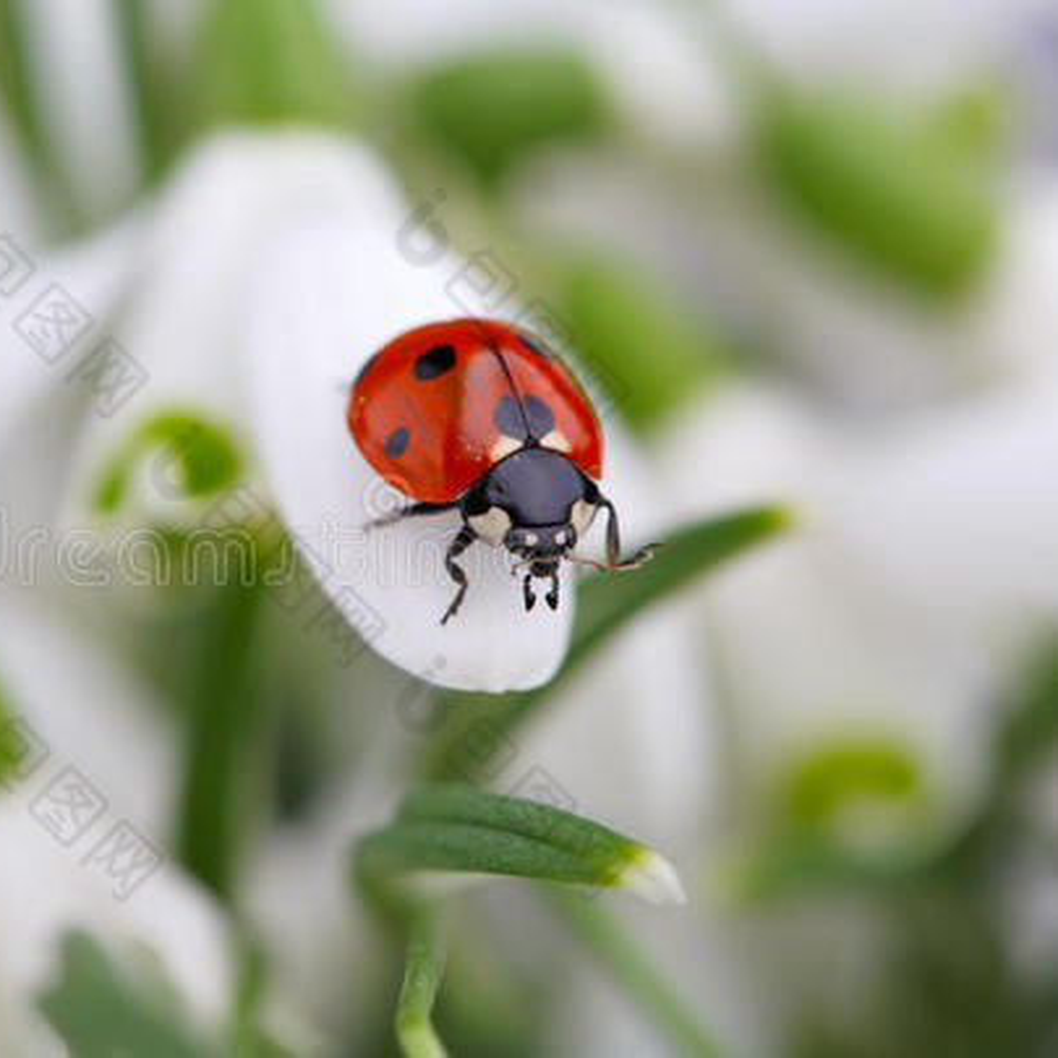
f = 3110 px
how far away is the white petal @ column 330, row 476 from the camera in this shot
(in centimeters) 7.0
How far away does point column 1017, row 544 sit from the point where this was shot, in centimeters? 9.2
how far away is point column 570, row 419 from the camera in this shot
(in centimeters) 7.1
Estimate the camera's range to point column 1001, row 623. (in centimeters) 9.3
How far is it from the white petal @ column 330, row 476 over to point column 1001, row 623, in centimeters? 3.1
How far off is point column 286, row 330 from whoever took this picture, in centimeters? 7.4
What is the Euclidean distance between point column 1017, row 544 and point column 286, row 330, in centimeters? 2.9
